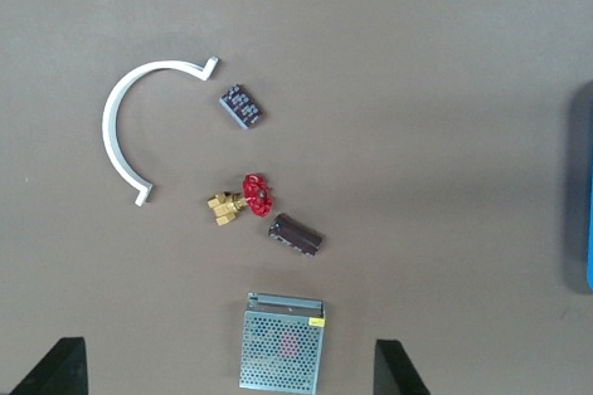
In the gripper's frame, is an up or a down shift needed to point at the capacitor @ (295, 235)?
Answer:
down
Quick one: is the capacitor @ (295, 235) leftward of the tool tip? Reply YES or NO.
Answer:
NO
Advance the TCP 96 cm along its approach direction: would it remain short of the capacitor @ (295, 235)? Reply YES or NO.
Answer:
NO
